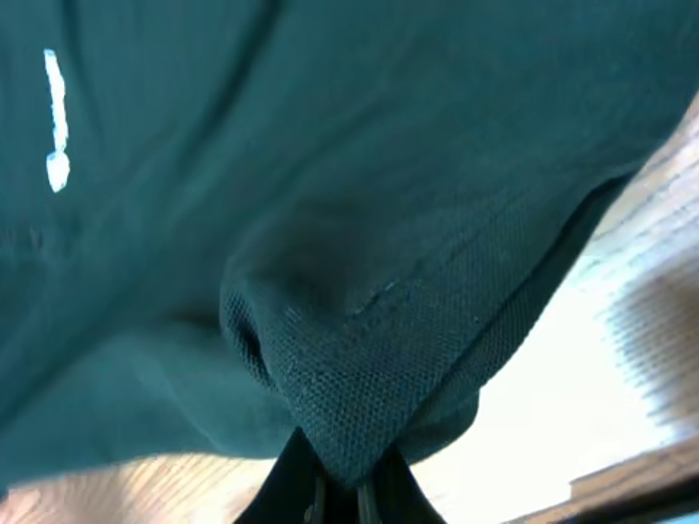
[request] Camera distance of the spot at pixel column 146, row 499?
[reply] Roughly 434 mm
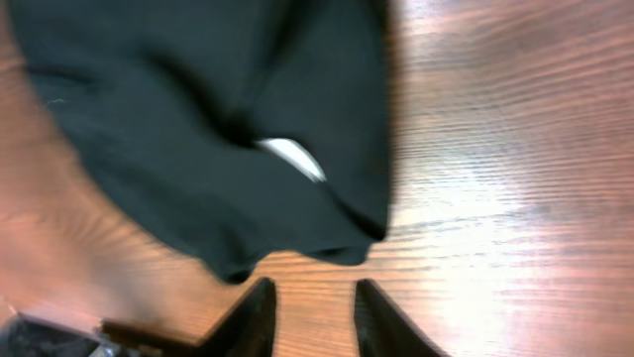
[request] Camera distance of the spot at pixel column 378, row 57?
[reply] Roughly 145 mm
